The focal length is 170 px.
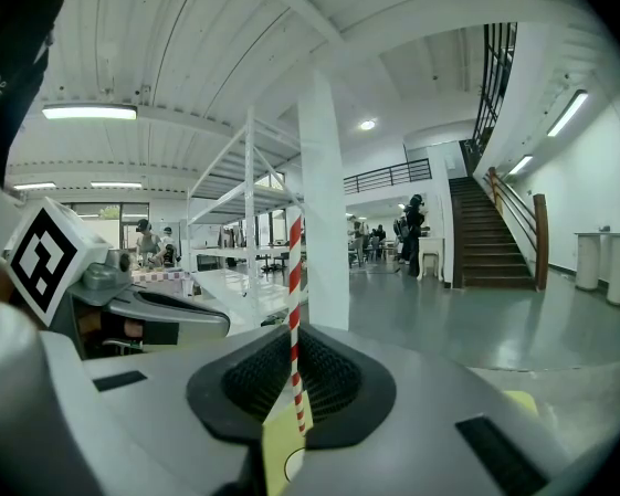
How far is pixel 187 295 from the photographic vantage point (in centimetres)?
183.2

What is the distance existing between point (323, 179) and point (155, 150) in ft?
10.832

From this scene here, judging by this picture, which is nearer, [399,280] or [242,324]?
[242,324]

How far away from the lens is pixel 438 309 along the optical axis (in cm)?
159.6

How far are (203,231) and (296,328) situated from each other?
19.471 ft

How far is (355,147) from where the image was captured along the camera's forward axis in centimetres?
647.6

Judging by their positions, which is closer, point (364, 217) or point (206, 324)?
point (206, 324)

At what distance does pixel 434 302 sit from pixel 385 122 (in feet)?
20.338

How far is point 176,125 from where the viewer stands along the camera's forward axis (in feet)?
4.760

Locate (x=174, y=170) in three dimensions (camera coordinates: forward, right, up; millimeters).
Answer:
(2828, -3023, 1732)

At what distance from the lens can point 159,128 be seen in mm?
1587

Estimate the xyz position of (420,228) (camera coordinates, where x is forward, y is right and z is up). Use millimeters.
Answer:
(2998, 2186, 374)

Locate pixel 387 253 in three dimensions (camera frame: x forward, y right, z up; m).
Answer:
(5.416, 2.607, -0.197)

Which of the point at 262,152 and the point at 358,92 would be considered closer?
the point at 262,152

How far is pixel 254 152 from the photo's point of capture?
961 mm

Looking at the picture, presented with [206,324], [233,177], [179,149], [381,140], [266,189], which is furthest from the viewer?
[381,140]

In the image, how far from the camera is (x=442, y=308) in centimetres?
160.6

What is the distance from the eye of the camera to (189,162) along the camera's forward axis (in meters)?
2.789

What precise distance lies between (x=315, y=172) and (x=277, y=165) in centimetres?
63.0

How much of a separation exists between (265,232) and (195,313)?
20.653 feet

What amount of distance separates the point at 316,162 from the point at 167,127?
8.284 feet

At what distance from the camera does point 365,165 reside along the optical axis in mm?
6341

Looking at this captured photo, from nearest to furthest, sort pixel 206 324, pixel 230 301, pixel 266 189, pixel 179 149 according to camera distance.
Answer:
pixel 206 324 → pixel 266 189 → pixel 230 301 → pixel 179 149
